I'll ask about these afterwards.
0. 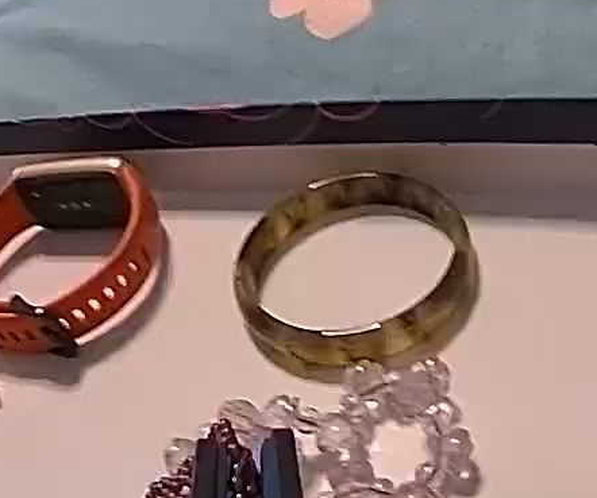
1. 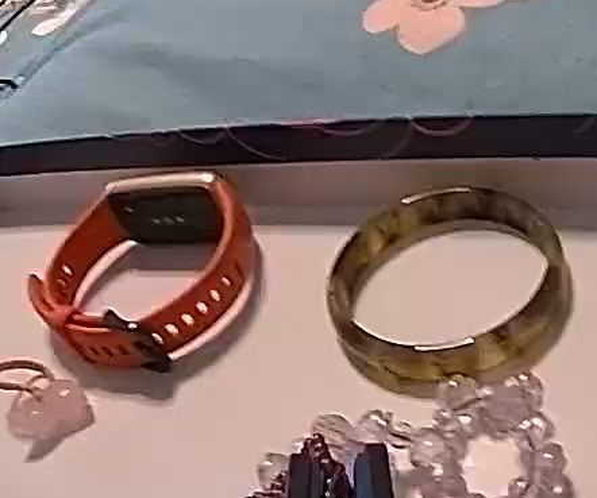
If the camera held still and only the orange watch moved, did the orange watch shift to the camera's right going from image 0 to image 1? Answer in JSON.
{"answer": "yes"}

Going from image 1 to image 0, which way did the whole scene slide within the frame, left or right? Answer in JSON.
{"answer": "left"}

